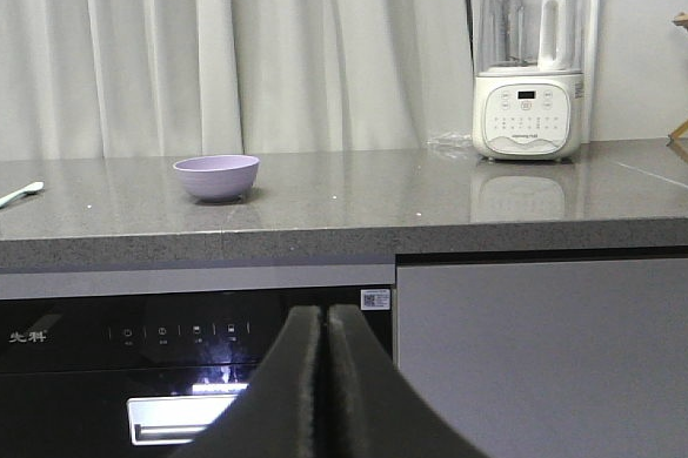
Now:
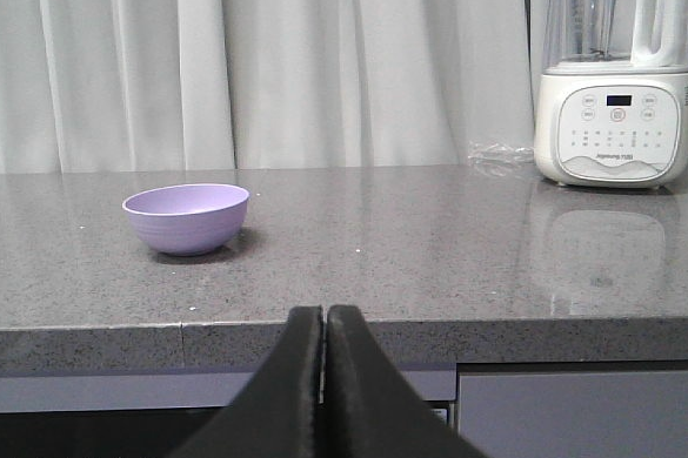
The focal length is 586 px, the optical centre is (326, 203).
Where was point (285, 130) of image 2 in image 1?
[282, 123]
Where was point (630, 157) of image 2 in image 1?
[536, 136]
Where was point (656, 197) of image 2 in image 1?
[559, 167]
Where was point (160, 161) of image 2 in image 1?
[183, 148]
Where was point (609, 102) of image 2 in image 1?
[520, 96]
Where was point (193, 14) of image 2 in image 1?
[210, 32]
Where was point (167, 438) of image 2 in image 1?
[210, 311]
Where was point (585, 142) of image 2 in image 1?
[503, 126]
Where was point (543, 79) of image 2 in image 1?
[476, 80]
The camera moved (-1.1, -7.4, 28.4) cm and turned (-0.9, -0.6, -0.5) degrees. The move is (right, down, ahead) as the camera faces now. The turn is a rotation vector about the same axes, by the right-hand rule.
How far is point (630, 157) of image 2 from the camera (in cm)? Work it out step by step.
Same point in image 1: (536, 136)
Lens distortion: small
Corrected for the turn = (536, 136) rotated by (0.9, 0.6, 0.5) degrees = (544, 128)
Parallax in x = 544 − 630 = -86 px
Pixels from centre = 544 − 326 = 218 px
Depth = (focal length × move right − pixels from centre × move ahead) ÷ parallax = (586 × (-1.1) − 218 × 28.4) ÷ (-86) = (-644.6 − 6191.2) ÷ (-86) = -6835.8 ÷ (-86) = 79.5 cm
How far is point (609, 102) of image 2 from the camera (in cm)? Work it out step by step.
Same point in image 1: (520, 96)
Lens distortion: small
Corrected for the turn = (520, 96) rotated by (0.9, 0.6, 0.5) degrees = (528, 88)
Parallax in x = 528 − 609 = -81 px
Pixels from centre = 528 − 326 = 202 px
Depth = (focal length × move right − pixels from centre × move ahead) ÷ parallax = (586 × (-1.1) − 202 × 28.4) ÷ (-81) = (-644.6 − 5736.8) ÷ (-81) = -6381.4 ÷ (-81) = 78.8 cm
